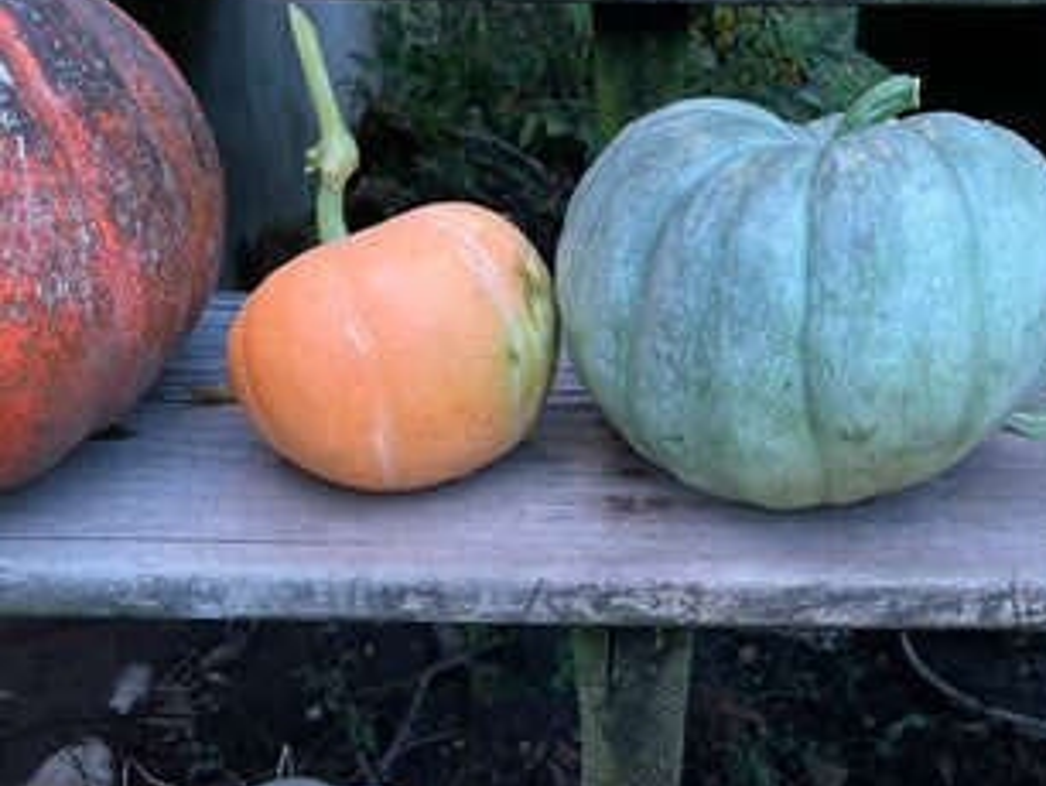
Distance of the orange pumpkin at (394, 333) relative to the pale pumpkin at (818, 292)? 21.5 centimetres.
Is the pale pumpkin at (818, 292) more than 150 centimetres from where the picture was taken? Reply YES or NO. NO.
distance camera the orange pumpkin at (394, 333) 107.3 centimetres.
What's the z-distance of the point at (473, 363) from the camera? 109.3 centimetres.
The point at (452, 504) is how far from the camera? 115.5 centimetres.
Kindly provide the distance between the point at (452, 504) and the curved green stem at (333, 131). 20.8 centimetres.
